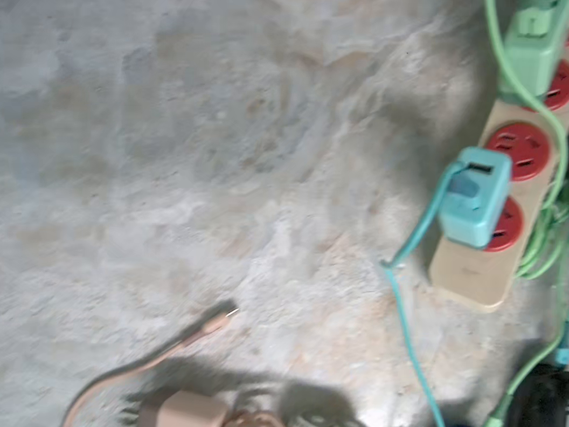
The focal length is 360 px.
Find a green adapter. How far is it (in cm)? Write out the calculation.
Location: (539, 27)
Opposite edges: (508, 27), (564, 47)
Apparent size = √((564 - 508)² + (47 - 27)²) = 59 px
Physical size ≈ 3.2 cm
Depth = focal length × physical size / apparent size = 360 × 3.2 / 59 = 19.5 cm
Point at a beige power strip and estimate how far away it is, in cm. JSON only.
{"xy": [471, 274], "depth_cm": 22.5}
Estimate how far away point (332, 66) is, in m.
0.24
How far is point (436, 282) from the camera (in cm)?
23.5
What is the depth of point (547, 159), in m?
0.22
